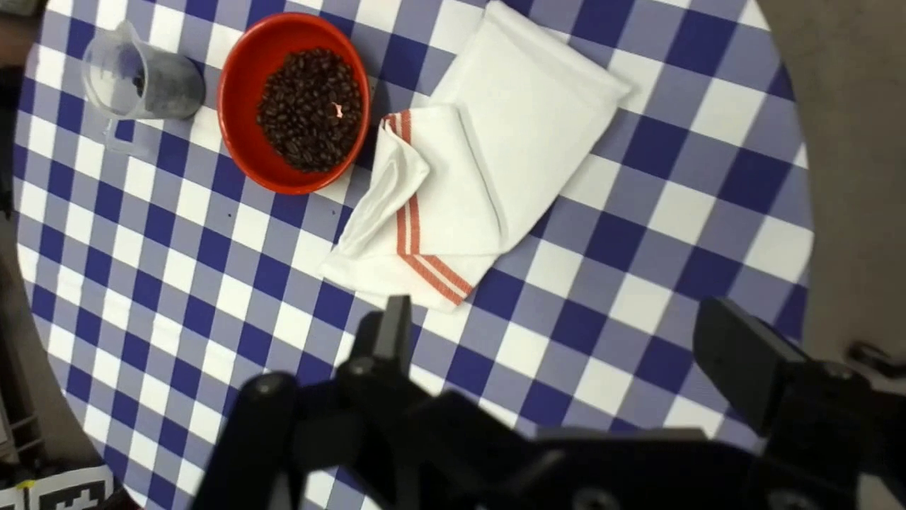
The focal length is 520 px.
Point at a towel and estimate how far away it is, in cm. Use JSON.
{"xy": [537, 120], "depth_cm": 46.2}
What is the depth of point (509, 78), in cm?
46.4
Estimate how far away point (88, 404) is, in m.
0.688
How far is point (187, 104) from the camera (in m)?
0.550
